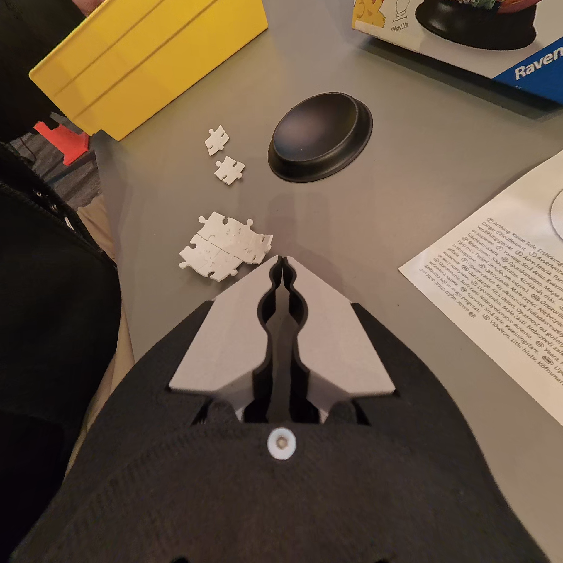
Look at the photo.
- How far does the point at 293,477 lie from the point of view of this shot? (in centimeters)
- roughly 4.5 cm
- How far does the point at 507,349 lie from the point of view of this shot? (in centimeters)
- roughly 11.2 cm
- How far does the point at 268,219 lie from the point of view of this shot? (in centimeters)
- roughly 19.7 cm
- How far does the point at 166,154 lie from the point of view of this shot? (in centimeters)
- roughly 29.4 cm
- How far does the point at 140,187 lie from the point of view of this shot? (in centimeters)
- roughly 29.2 cm
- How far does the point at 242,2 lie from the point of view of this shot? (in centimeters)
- roughly 26.8 cm
